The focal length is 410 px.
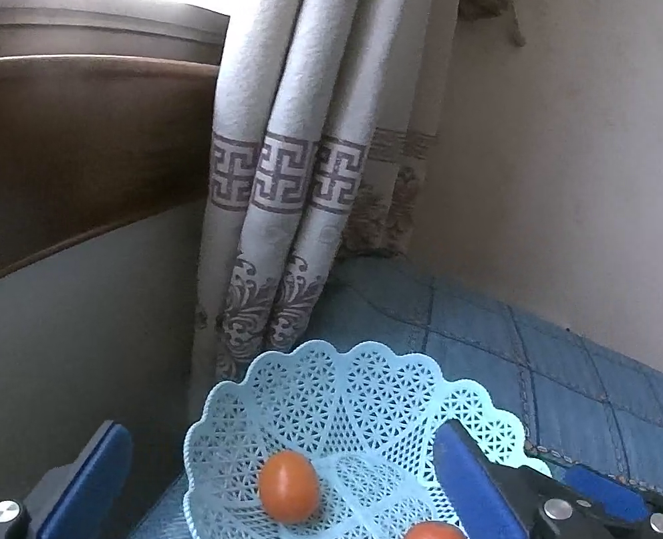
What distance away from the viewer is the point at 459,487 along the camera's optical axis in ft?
0.291

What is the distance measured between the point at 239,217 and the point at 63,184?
0.119 metres

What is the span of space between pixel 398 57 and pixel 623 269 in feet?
3.205

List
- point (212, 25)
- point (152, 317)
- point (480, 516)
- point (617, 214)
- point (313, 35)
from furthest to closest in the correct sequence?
point (617, 214) → point (212, 25) → point (152, 317) → point (313, 35) → point (480, 516)

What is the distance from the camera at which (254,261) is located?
0.271 m

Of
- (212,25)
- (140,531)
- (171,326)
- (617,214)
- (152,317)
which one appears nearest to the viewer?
(140,531)

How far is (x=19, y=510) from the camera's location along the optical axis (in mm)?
52

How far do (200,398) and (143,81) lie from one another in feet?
0.882

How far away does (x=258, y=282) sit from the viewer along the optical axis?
10.92 inches

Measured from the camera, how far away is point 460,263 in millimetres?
1189

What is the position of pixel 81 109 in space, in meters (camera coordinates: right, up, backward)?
(-0.132, 0.093, -0.184)

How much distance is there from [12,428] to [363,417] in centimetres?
24.0

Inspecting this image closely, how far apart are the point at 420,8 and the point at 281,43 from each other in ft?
1.257

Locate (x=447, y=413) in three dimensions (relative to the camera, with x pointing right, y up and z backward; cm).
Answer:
(8.5, -10.0, -27.4)

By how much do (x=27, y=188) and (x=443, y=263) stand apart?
1.146 metres

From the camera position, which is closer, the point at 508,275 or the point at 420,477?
the point at 420,477

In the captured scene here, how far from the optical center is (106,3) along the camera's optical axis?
250mm

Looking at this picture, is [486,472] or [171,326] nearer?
[486,472]

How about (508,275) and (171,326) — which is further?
(508,275)

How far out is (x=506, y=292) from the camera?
3.829 ft

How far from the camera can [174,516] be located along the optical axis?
0.185m

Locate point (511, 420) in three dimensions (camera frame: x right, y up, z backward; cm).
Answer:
(12.5, -9.7, -24.7)

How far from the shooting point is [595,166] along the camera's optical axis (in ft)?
3.175
